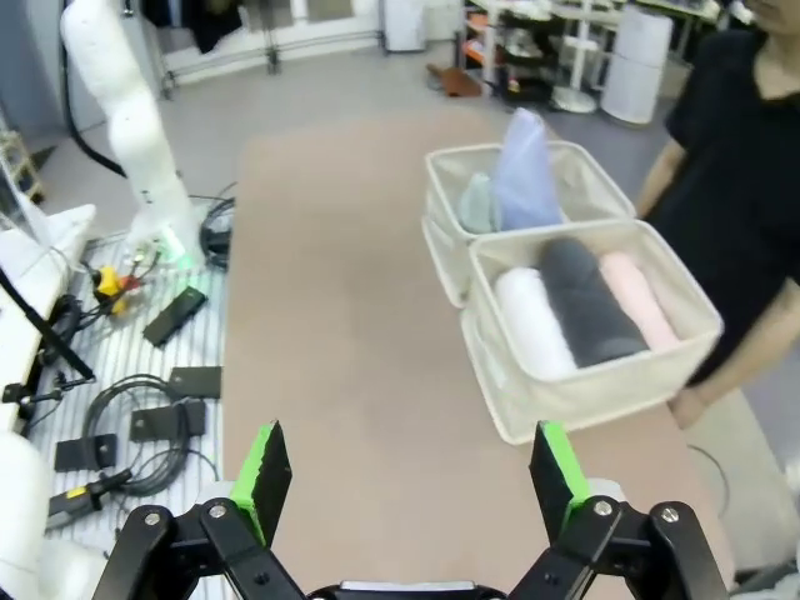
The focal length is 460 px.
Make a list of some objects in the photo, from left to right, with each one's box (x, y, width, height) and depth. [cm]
- beige fabric storage bin: [422, 141, 213, 167], 72.0 cm
- beige fabric storage bin: [461, 220, 260, 224], 47.9 cm
- orange shelf: [468, 14, 21, 18], 288.1 cm
- white rolled towel: [495, 268, 81, 112], 54.7 cm
- dark gray rolled towel: [539, 238, 109, 130], 47.3 cm
- pink rolled towel: [599, 251, 80, 99], 59.7 cm
- white cylindrical bin: [601, 4, 71, 121], 264.2 cm

